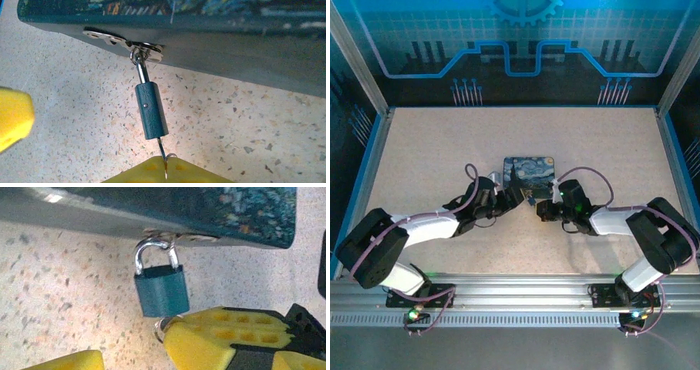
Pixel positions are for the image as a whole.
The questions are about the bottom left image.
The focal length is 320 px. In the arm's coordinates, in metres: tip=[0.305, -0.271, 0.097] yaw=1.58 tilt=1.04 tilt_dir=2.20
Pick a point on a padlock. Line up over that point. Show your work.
Padlock: pixel (161, 288)
Going straight down, the gripper lands at: (39, 331)
Offset right in the image: about 0.036 m
Offset up in the image: about 0.020 m
Image right, in the arm's axes = (cos(yaw), sin(yaw)) = (cos(1.58), sin(1.58)) = (-0.009, 1.000)
Image up, in the arm's axes = (-sin(yaw), cos(yaw)) = (-1.000, -0.009)
Move = offset right * image right + offset up * image up = 0.036 * (-0.009, 1.000) + 0.020 * (-1.000, -0.009) = (-0.020, 0.036) m
New position = tip + move = (0.305, -0.271) + (-0.020, 0.036) = (0.285, -0.235) m
Length of the move = sqrt((-0.020)^2 + 0.036^2) = 0.041 m
Lined up to begin with (within 0.02 m)? 0.041 >= 0.02, so no
